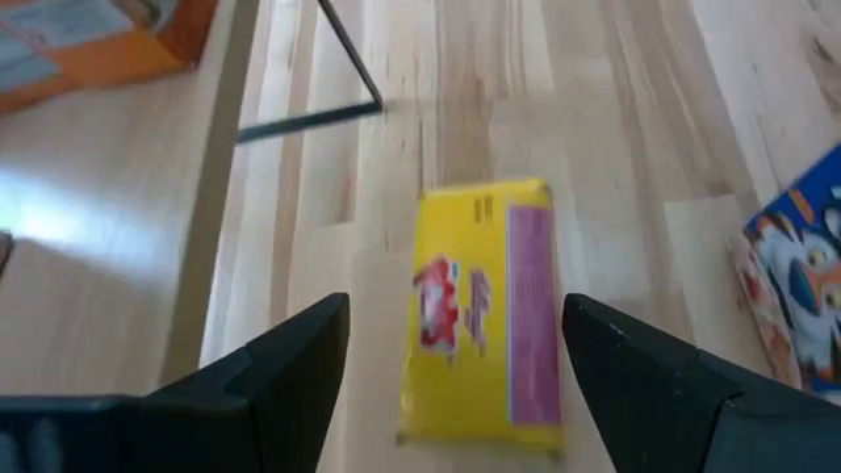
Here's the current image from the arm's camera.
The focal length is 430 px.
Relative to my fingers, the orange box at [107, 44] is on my left.
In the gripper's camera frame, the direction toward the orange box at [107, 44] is up.
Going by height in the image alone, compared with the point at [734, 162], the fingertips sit lower.
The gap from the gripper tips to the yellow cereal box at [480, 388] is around 1.9 cm.
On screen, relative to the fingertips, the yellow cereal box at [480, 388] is lower.
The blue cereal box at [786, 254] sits 14.3 cm from the gripper's fingertips.
